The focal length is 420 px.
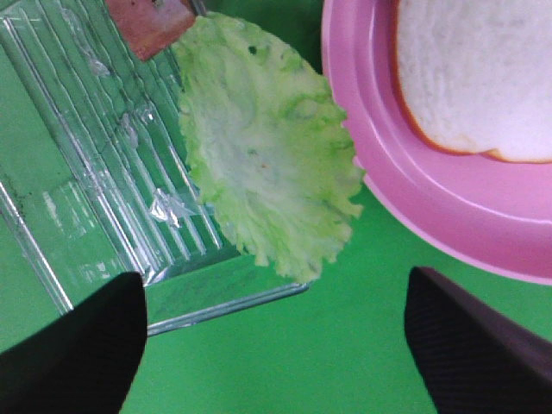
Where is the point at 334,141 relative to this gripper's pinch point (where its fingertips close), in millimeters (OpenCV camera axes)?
(21, -48, 26)

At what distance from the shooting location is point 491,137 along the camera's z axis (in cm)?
18.0

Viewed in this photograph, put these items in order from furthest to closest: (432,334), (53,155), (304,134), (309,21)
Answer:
(53,155)
(309,21)
(304,134)
(432,334)

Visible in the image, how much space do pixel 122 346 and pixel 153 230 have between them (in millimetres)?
153

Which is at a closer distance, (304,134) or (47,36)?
(304,134)

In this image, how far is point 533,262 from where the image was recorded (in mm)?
192

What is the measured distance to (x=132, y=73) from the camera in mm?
226

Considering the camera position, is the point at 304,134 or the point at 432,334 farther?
the point at 304,134

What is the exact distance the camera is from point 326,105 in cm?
14.3

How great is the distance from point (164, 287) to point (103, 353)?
17.3cm

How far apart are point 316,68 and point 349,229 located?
0.090 m

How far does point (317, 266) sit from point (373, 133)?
67 mm

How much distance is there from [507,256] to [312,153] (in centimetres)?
10.9

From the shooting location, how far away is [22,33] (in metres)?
0.231

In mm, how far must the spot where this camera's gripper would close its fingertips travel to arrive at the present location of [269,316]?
141

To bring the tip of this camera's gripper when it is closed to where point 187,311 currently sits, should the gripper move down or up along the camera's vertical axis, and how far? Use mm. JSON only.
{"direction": "down", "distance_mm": 30}

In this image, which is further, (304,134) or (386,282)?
(386,282)

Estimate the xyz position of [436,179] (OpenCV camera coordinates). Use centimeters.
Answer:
(7.7, -0.4, 20.3)

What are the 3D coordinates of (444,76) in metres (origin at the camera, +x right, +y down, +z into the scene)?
(0.070, -0.046, 0.176)

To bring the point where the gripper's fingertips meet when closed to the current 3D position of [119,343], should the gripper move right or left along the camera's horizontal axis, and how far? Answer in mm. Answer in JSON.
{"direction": "left", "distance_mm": 36}

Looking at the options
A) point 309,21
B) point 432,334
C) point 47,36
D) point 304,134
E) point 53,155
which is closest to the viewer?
point 432,334

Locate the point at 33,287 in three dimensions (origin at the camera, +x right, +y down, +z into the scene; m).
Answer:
(-0.158, 0.065, 0.281)

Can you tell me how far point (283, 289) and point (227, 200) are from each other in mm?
50

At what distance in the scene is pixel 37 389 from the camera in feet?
0.222

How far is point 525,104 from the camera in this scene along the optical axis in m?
0.173

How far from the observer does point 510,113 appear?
17.5 centimetres

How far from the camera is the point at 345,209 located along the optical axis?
15.2cm
